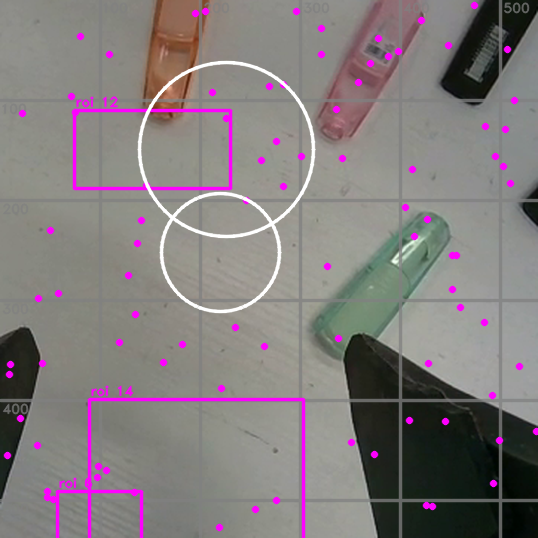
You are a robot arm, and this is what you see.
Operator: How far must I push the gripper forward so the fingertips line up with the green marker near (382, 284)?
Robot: 9.2 centimetres
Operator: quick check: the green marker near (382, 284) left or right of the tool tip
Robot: Right
